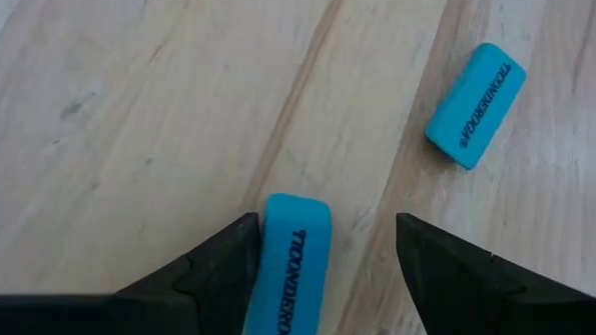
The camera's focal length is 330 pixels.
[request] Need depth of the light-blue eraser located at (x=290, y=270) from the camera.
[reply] 0.099 m
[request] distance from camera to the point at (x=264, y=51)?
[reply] 0.114 m
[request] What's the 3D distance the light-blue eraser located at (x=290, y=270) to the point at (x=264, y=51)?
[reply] 0.075 m
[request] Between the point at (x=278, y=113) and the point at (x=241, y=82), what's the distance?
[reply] 0.017 m
